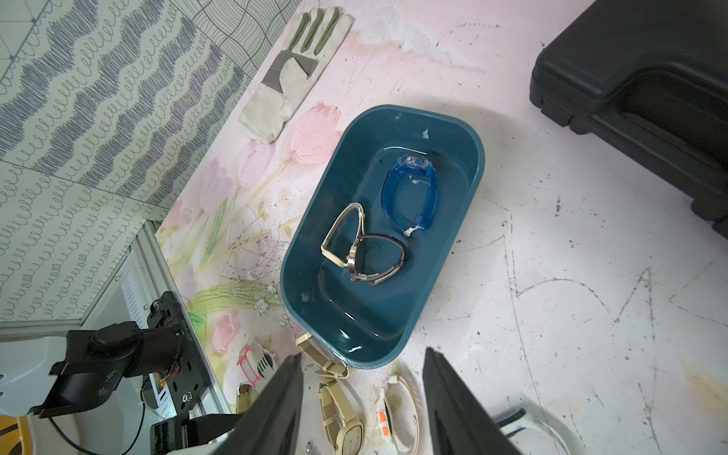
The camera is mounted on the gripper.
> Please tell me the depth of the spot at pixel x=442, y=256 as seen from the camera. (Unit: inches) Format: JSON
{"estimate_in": 8.8}
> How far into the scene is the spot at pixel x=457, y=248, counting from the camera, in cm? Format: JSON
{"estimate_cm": 28.1}
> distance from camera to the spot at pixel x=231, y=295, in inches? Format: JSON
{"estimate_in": 16.4}
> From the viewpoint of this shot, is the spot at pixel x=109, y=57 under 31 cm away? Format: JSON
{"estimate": false}
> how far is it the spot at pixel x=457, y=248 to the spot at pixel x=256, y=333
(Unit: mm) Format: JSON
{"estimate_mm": 304}
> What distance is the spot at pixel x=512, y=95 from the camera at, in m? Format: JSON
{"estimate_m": 0.293}
